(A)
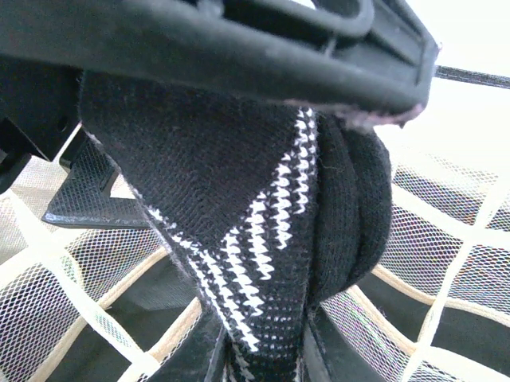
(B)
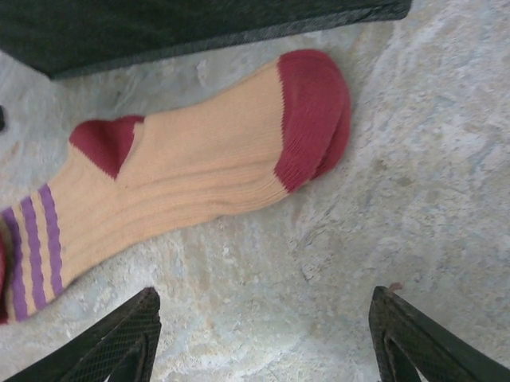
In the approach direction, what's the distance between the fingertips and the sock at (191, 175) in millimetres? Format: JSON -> {"answer_mm": 103}
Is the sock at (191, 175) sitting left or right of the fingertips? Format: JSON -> {"answer": "left"}
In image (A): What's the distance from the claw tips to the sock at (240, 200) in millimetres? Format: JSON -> {"answer_mm": 48}
